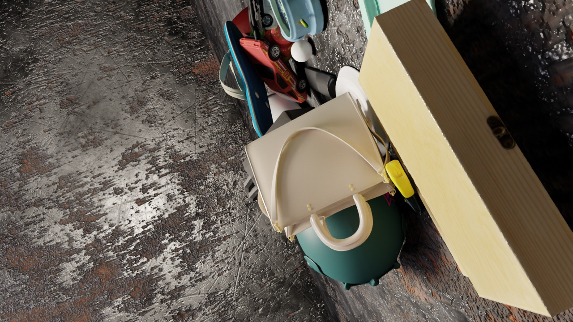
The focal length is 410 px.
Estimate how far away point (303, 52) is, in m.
0.747
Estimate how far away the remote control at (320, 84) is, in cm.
78.2
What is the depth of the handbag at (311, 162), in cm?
56.8
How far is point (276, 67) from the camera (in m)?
0.852
